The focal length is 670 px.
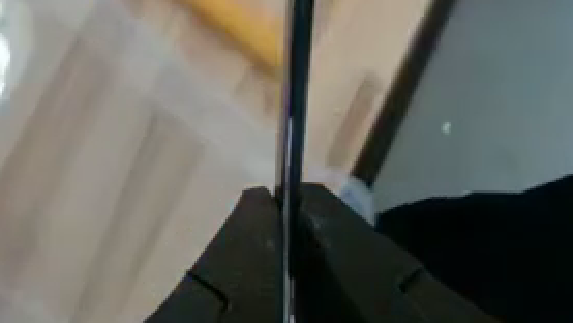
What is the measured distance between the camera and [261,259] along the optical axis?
0.262ft

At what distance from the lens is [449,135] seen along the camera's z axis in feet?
5.488

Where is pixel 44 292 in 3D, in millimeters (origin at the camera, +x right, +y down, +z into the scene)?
(-115, 62, 314)

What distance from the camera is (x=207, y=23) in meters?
0.338

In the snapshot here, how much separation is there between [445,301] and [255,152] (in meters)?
0.301

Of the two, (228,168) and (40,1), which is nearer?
(40,1)

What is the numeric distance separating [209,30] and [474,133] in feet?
4.823

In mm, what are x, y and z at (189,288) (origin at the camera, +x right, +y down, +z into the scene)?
(-11, 13, 72)

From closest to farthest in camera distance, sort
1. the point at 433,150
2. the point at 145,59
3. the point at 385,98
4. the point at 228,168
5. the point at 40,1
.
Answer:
the point at 40,1 < the point at 145,59 < the point at 228,168 < the point at 385,98 < the point at 433,150

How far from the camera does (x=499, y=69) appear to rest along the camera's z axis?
5.697ft

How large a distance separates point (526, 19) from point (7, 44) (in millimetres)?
1689

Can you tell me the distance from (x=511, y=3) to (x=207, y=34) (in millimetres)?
1550

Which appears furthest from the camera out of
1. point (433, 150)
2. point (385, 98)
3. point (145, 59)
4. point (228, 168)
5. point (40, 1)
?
point (433, 150)

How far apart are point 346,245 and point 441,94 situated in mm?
1595

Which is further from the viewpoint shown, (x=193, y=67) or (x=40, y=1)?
(x=193, y=67)

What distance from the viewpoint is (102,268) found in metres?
0.329

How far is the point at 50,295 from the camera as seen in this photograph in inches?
12.41

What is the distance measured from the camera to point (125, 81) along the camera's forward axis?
318 mm

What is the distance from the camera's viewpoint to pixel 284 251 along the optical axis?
0.088m

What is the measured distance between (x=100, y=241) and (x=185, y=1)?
126mm

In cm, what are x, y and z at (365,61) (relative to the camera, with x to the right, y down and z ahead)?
(4.6, -6.1, 40.6)

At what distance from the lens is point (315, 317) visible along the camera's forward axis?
3.20 inches
